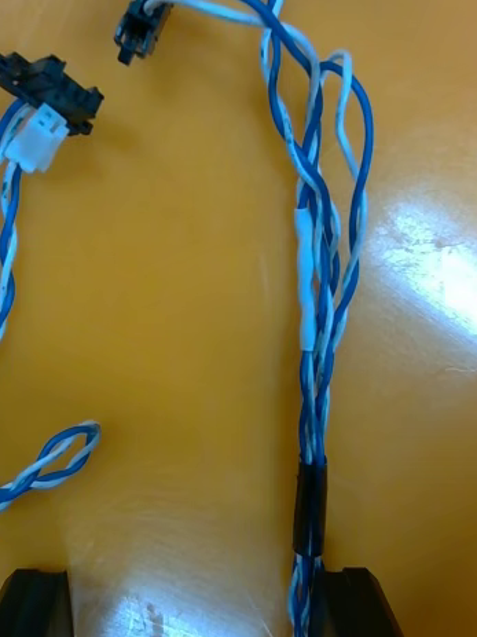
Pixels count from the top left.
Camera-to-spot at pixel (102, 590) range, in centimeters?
10.2
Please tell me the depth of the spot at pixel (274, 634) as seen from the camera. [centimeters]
11.1
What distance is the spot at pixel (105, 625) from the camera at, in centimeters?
10.4
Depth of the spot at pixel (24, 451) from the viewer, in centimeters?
9.2
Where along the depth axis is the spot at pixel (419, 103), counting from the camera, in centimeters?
8.9
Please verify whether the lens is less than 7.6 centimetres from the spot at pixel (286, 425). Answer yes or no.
no
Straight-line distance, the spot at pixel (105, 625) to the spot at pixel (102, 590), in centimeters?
0.8
